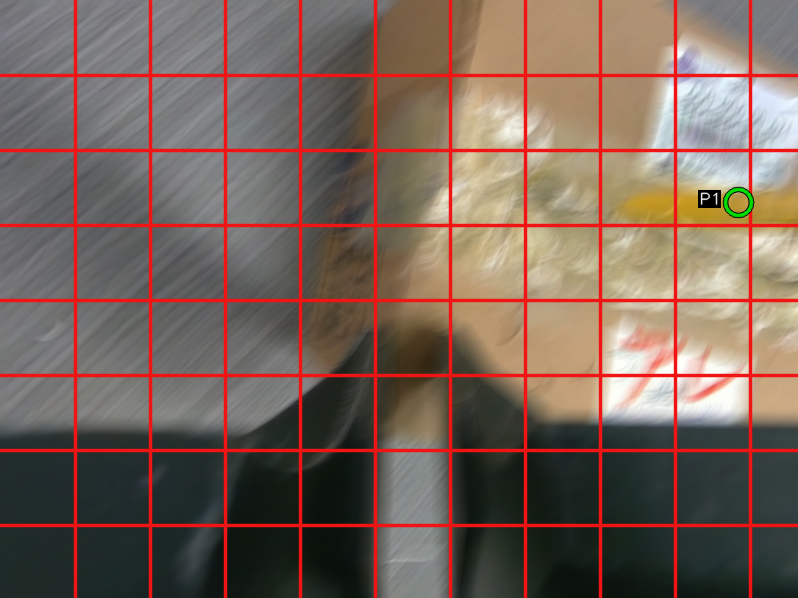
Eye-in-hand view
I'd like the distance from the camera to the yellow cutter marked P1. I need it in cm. 11.5 centimeters
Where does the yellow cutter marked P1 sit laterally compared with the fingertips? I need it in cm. Right: 7.1 centimeters
